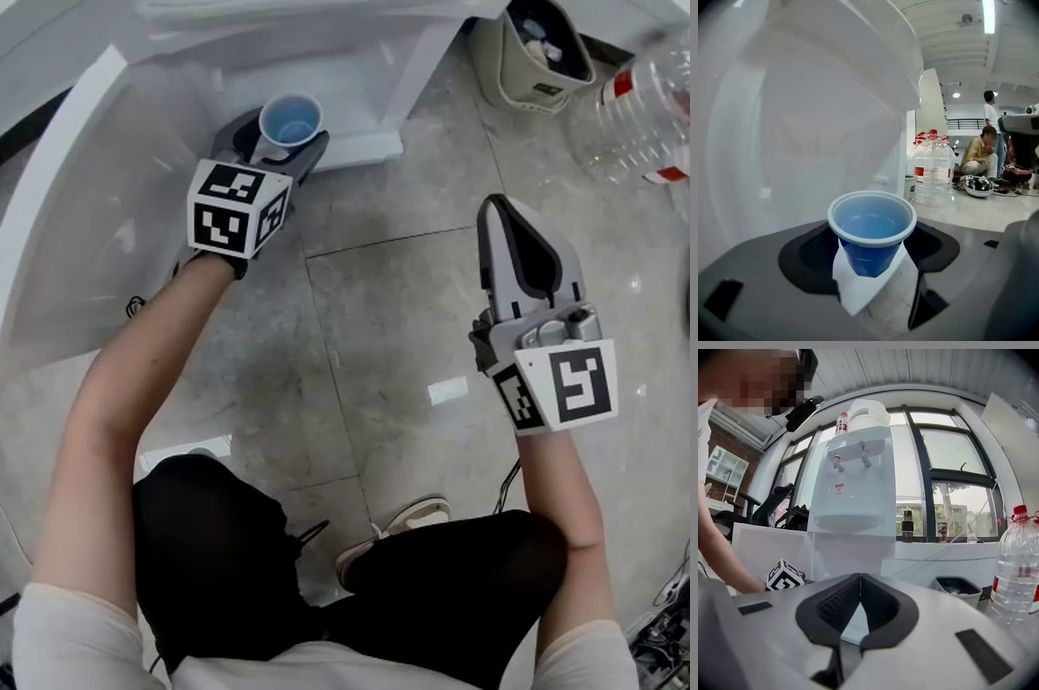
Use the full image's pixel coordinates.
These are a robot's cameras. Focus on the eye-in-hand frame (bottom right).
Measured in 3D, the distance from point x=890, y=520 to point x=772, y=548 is 15.6 in.
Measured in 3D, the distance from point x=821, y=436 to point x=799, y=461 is 25.6 in.
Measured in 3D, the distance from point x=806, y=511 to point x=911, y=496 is 42.7 in.
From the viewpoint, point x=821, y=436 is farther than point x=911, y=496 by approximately 24.4 in.
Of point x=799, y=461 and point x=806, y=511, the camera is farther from point x=799, y=461.
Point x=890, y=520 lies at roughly 9.9 in from the camera.
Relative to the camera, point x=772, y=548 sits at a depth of 10.0 in.
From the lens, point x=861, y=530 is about 10.2 in away.
